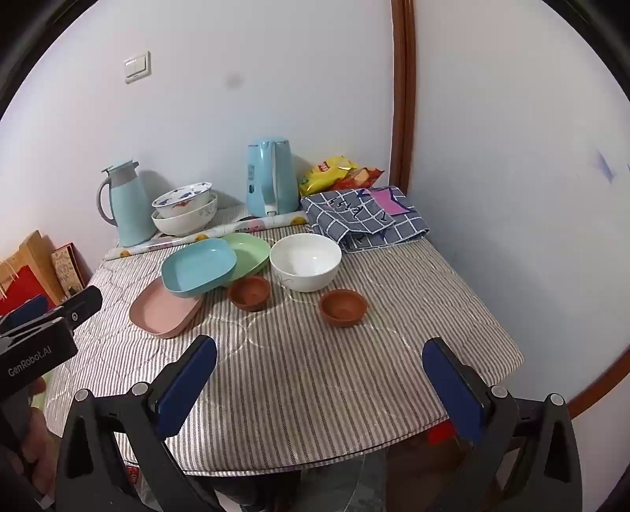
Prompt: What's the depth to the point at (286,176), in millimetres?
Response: Estimated at 579 millimetres.

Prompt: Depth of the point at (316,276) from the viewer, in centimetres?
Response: Roughly 36.8 centimetres from the viewpoint.

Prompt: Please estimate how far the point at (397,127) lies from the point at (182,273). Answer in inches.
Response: 29.3 inches

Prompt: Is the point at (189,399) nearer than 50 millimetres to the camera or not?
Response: No

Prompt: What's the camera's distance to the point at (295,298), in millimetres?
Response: 411 millimetres from the camera.

